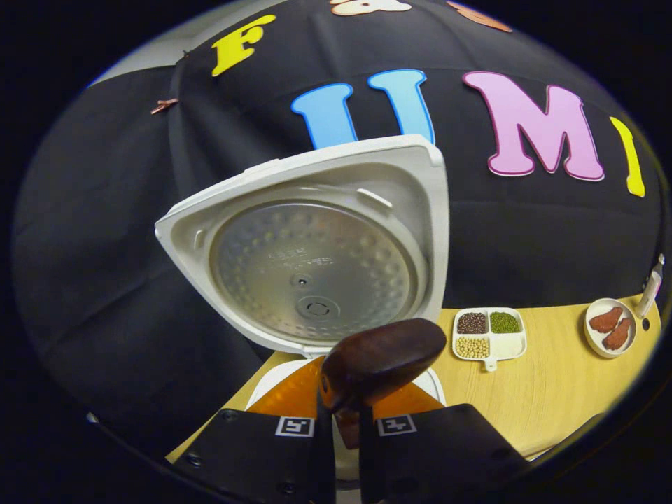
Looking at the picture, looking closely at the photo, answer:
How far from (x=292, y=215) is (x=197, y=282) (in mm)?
128

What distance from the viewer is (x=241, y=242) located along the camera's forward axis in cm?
16.9

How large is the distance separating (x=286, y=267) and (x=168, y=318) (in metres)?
0.911

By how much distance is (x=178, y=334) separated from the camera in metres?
0.732

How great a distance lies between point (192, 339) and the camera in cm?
78.6

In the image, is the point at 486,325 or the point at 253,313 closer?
the point at 253,313

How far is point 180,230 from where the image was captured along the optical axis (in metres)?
0.156

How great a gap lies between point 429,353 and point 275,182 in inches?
4.97

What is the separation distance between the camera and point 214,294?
0.672 ft

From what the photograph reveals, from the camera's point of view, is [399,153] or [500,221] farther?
[500,221]

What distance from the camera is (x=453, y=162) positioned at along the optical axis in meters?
0.394

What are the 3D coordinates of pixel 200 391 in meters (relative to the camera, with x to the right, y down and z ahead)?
(-0.642, 0.729, 0.705)

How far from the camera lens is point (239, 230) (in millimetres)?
162

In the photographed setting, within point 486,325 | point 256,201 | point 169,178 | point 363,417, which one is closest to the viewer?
point 363,417

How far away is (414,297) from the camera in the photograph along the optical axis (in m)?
0.187

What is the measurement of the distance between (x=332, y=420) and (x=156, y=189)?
1020 mm

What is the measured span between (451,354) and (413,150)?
0.417 m

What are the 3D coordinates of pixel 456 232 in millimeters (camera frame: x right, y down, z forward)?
(278, -54, 468)

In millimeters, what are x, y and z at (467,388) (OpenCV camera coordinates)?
(225, 263, 267)

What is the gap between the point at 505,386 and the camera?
0.232m

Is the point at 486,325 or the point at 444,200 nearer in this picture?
the point at 444,200

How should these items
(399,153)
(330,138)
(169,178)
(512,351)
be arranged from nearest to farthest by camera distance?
(399,153)
(512,351)
(330,138)
(169,178)

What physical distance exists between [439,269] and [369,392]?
0.406ft
